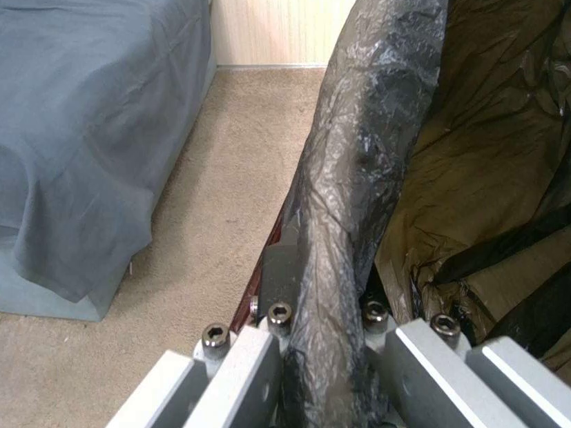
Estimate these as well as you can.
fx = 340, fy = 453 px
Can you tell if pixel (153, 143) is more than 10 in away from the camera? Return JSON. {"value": true}
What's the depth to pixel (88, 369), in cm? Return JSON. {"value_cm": 54.8}
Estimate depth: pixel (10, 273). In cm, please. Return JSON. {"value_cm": 53.1}
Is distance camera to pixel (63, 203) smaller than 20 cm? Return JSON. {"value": false}
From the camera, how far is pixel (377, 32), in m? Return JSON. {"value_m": 0.139}
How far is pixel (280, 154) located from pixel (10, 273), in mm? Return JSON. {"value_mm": 560}
